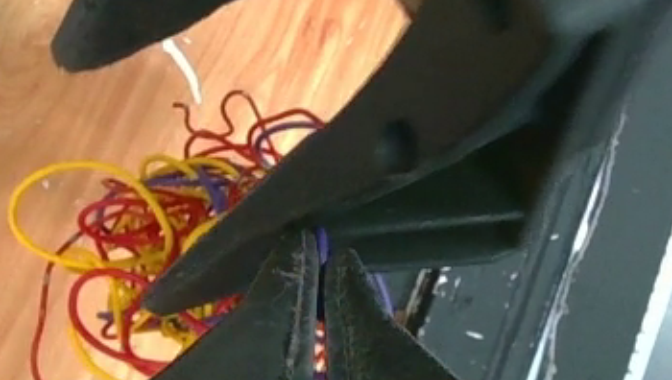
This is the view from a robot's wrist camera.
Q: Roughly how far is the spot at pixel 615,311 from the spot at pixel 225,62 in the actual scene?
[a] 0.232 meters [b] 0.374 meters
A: [a]
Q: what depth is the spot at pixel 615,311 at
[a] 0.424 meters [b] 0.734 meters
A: [a]
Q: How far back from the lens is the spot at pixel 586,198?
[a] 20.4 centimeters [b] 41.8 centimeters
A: [b]
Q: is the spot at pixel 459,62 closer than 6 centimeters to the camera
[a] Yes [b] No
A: [b]
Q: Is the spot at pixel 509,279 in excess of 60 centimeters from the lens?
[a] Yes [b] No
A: [b]
